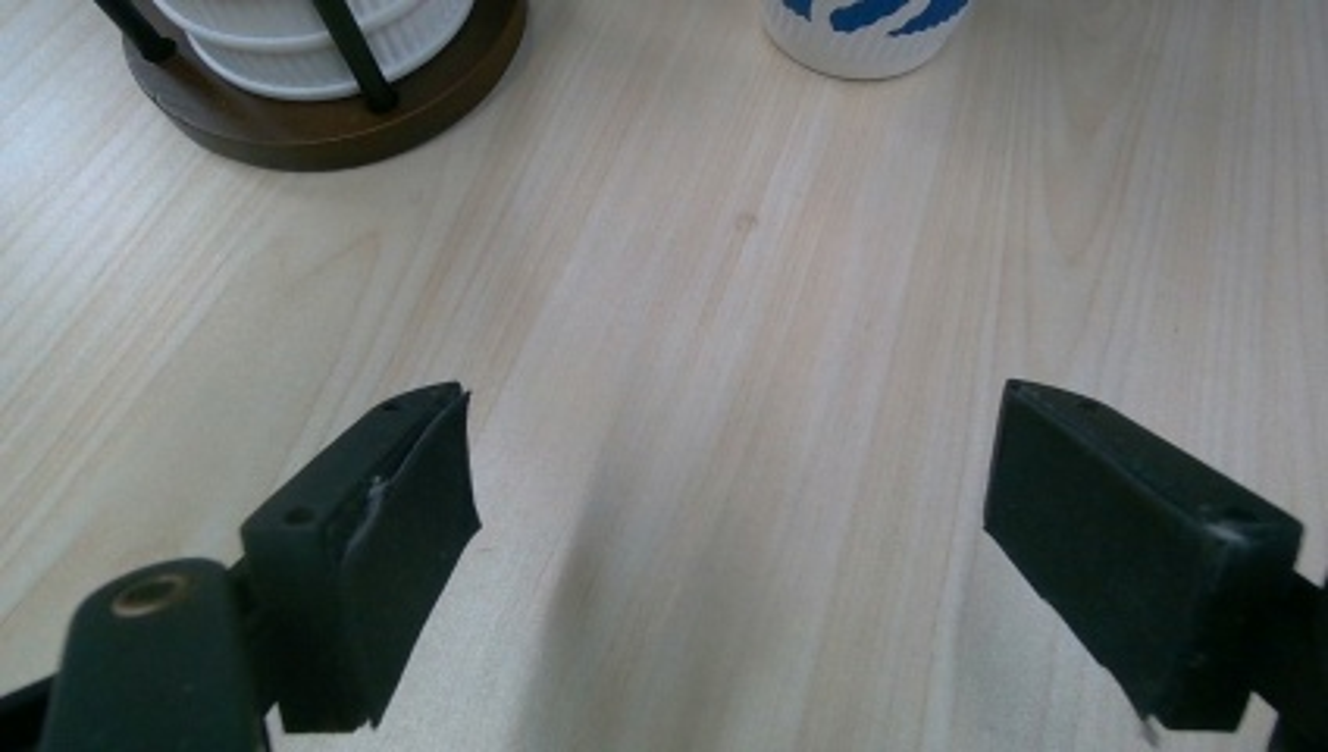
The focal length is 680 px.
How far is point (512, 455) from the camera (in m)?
0.150
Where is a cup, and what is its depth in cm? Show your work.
Pixel: (850, 39)
Opposite edges: (772, 39), (944, 39)
Apparent size = 944 - 772 = 172 px
Physical size ≈ 4.7 cm
Depth = focal length × physical size / apparent size = 680 × 4.7 / 172 = 18.6 cm
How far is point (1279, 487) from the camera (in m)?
0.149
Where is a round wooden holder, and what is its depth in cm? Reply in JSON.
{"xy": [264, 133], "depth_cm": 17.0}
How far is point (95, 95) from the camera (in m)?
0.186
